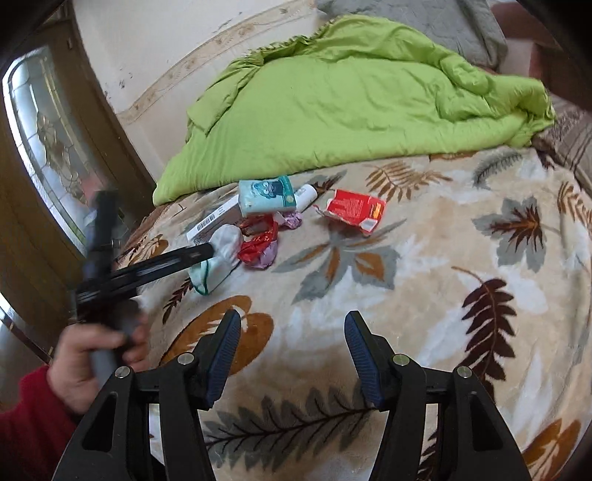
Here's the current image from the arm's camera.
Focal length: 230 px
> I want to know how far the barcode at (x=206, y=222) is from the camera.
32.8cm
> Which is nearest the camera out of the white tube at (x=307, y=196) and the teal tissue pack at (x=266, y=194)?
the teal tissue pack
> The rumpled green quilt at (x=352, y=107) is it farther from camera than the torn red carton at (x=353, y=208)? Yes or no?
yes
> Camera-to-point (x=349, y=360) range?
16.6cm
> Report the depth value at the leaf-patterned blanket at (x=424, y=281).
19.1cm
